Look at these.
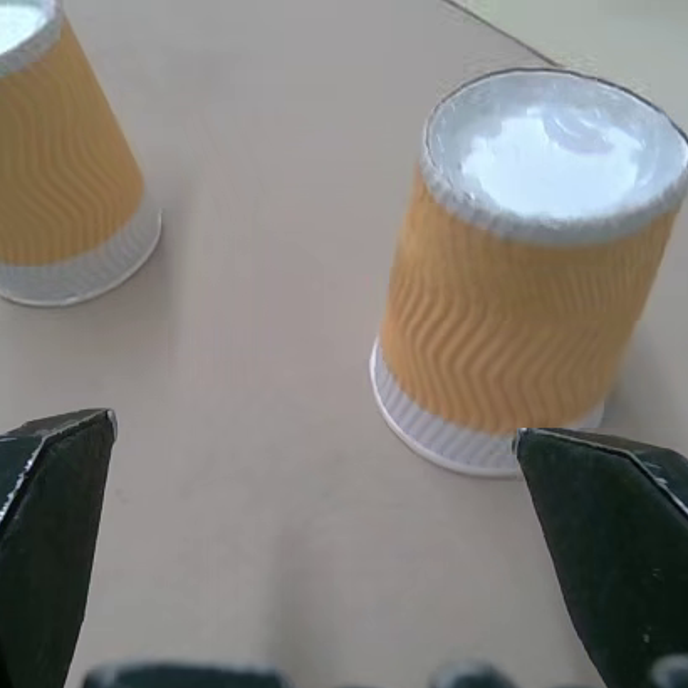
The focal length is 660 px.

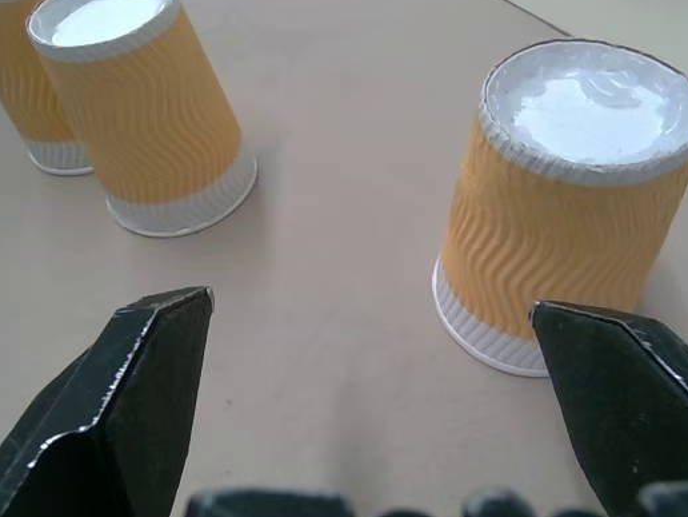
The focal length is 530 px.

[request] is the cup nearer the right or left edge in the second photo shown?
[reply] Right.
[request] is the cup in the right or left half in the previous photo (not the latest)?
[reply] Right.
